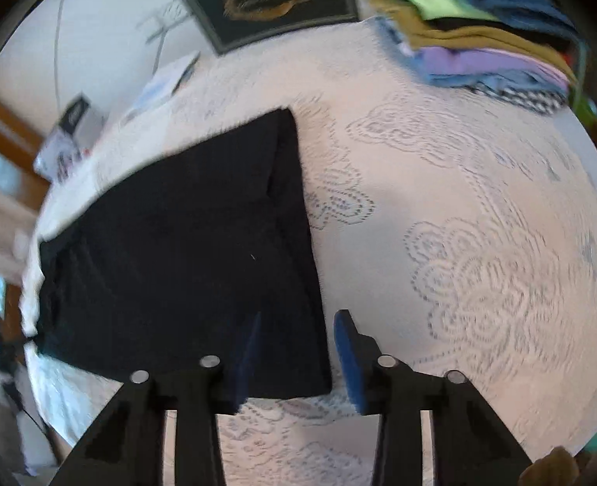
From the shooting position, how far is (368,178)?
0.566 feet

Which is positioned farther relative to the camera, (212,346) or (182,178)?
(182,178)

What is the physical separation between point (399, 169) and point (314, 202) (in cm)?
7.2

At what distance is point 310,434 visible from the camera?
4.81 inches

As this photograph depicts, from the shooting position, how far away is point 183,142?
25.6 cm

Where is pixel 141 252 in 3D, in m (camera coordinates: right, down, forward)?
(-0.157, 0.008, 0.204)

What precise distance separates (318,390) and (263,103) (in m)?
0.279

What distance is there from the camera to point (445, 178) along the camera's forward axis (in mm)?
156

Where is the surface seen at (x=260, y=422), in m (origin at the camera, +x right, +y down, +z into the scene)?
(-0.026, 0.125, 0.133)

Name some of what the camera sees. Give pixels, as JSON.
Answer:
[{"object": "box", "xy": [70, 133]}, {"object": "lace tablecloth", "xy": [454, 222]}]

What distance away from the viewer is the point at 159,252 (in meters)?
0.196

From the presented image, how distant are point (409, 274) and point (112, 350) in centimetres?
29.4

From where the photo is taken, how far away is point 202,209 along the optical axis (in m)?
0.198

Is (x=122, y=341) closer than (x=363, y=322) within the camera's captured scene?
No

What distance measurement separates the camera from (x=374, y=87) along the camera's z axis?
206 millimetres

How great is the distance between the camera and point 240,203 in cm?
18.8
